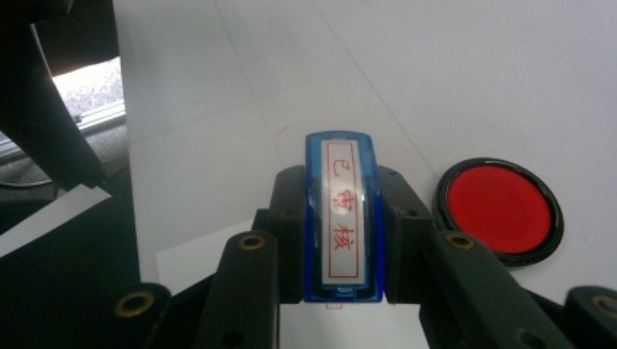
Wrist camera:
1. Depth estimate for point <32, 326>, please. Tell me briefly.
Roughly 7.7 inches.
2. Depth estimate for point <456, 185>, please. Tell me briefly.
Roughly 7.6 inches.
3. Depth estimate for point <245, 114>, please. Tell me briefly.
Roughly 10.0 inches.
